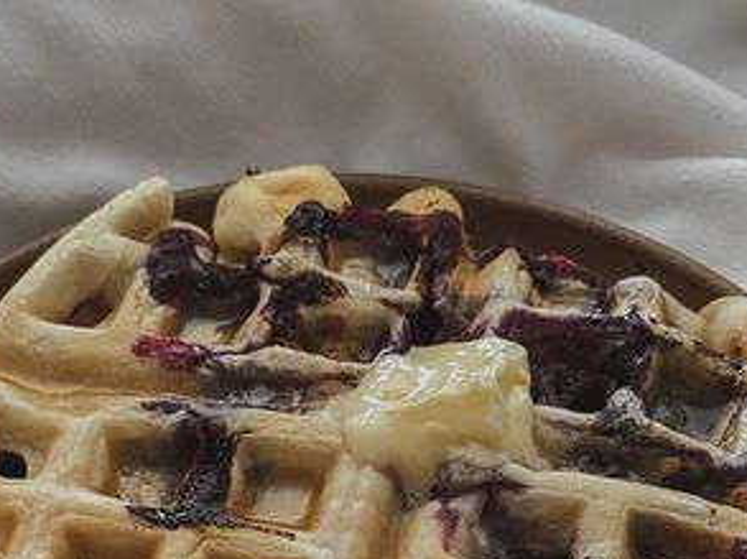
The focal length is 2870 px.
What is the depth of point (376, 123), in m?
0.73
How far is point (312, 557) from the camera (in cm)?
54.2
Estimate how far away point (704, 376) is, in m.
0.58
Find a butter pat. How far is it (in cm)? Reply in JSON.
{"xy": [442, 409], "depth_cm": 55.0}
